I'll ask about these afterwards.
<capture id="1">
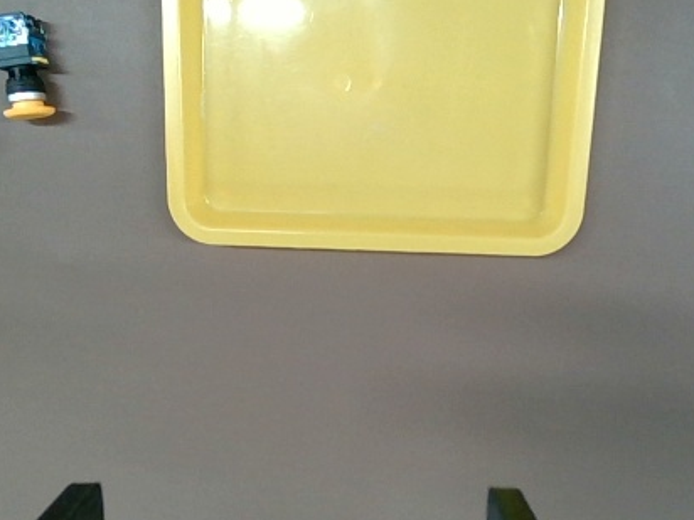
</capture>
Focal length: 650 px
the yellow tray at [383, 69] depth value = 0.526 m
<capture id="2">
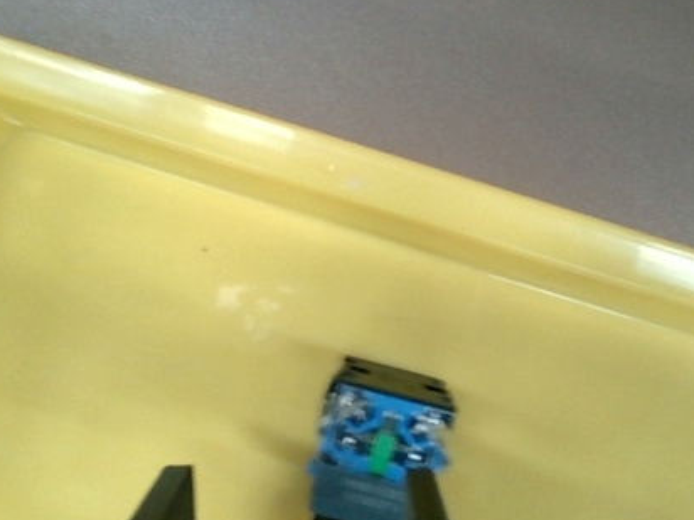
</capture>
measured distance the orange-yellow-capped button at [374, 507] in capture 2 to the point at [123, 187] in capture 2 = 0.119 m
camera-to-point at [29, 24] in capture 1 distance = 0.515 m
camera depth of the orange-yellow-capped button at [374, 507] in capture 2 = 0.176 m
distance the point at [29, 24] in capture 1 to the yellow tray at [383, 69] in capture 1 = 0.284 m
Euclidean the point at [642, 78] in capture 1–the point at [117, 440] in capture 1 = 0.555 m
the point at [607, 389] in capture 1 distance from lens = 0.568 m
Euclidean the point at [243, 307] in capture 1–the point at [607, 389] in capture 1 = 0.327 m
